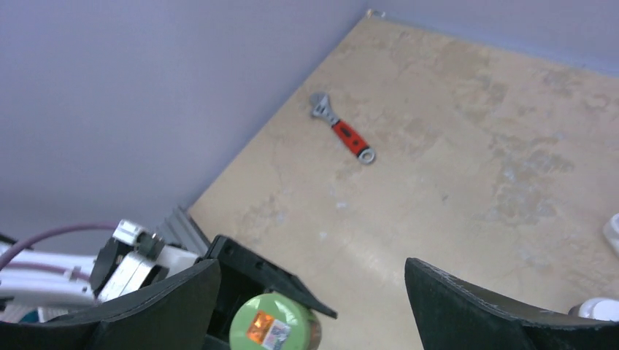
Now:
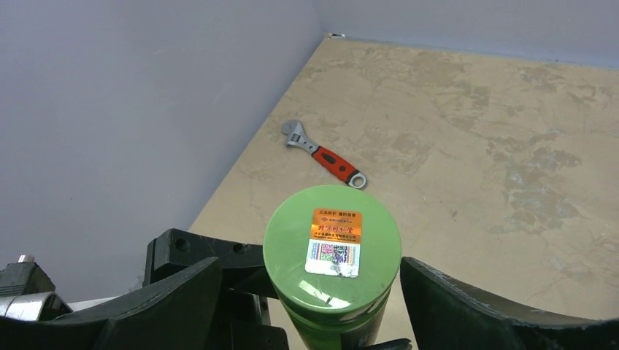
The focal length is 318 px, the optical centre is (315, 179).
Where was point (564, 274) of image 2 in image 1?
[527, 264]
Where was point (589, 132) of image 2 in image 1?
[590, 141]
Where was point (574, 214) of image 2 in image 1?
[551, 214]
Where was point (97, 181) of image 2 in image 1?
[147, 124]
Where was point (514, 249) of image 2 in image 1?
[489, 236]
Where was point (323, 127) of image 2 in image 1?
[346, 102]
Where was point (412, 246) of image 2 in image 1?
[401, 220]
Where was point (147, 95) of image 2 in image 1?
[195, 56]
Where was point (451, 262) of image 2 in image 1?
[432, 238]
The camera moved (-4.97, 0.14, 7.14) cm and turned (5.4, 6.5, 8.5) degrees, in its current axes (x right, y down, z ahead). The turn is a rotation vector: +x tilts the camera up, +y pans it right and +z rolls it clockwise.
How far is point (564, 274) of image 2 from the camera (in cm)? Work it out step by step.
Match in image 1: (527, 264)
Lens distortion: small
Corrected for the turn = (527, 264) rotated by (-5.4, -6.5, -8.5) degrees = (494, 261)
Disparity in x = 494 - 564 = -70 px
Pixels from centre = 494 - 315 = 179 px
Depth = (focal length * move right - pixels from centre * move ahead) / disparity = (318 * (-4.97) - 179 * 7.14) / (-70) = (-1580.46 - 1278.06) / (-70) = -2858.52 / (-70) = 40.8 cm
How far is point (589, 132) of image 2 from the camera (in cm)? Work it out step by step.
Match in image 1: (590, 141)
Lens distortion: small
Corrected for the turn = (590, 141) rotated by (-5.4, -6.5, -8.5) degrees = (524, 139)
Disparity in x = 524 - 589 = -65 px
Pixels from centre = 524 - 315 = 209 px
Depth = (focal length * move right - pixels from centre * move ahead) / disparity = (318 * (-4.97) - 209 * 7.14) / (-65) = (-1580.46 - 1492.26) / (-65) = -3072.72 / (-65) = 47.3 cm
